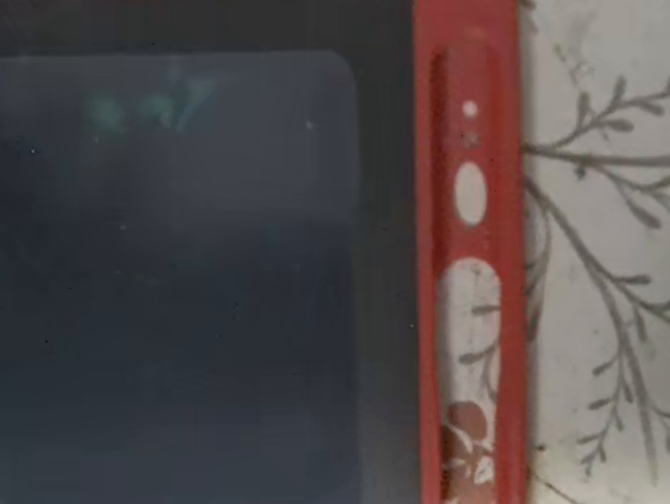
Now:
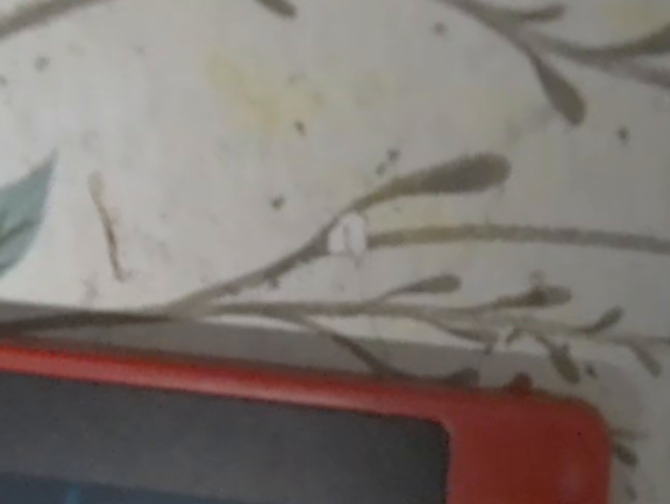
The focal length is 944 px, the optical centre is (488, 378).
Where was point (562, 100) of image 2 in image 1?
out of view
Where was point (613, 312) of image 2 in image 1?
out of view
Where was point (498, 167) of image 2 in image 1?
out of view
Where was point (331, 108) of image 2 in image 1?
out of view
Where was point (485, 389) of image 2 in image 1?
out of view
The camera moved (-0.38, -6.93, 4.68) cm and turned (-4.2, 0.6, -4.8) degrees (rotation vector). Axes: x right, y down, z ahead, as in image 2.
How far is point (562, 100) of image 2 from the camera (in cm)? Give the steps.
Match in image 1: out of view, so can't triangulate
Depth ~ 8.6 cm
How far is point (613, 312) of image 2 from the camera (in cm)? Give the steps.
Match in image 1: out of view, so can't triangulate
Depth ~ 8.9 cm
